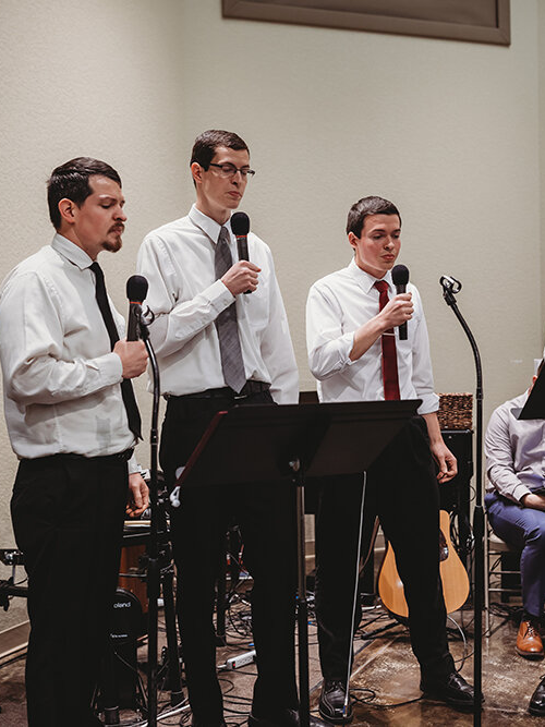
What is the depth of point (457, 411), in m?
4.676
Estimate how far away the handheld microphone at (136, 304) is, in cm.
220.5
